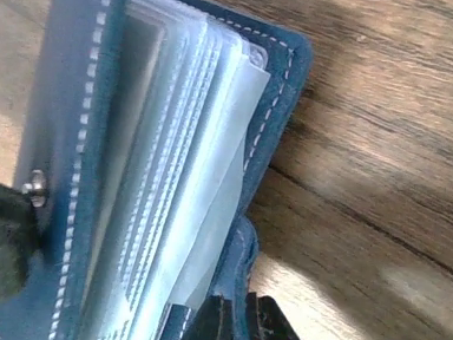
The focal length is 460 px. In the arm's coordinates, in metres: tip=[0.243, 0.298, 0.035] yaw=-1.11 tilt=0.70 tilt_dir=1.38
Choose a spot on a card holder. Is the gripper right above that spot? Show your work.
Card holder: at (66, 139)
Spot straight below the gripper: (289, 294)
Gap right in the image ≈ -0.021 m
Gap up in the image ≈ 0.037 m
Image right, in the arm's axes = (cos(yaw), sin(yaw)) = (cos(-1.11), sin(-1.11)) = (0.445, -0.896)
Image up, in the arm's axes = (-sin(yaw), cos(yaw)) = (0.896, 0.445)
Move = gap right * image right + gap up * image up = -0.021 * (0.445, -0.896) + 0.037 * (0.896, 0.445) = (0.024, 0.035) m
New position = tip + move = (0.243, 0.298) + (0.024, 0.035) = (0.267, 0.333) m
Distance to move = sqrt(0.024^2 + 0.035^2) = 0.042 m
Lined up (within 0.02 m)? 0.042 >= 0.02, so no
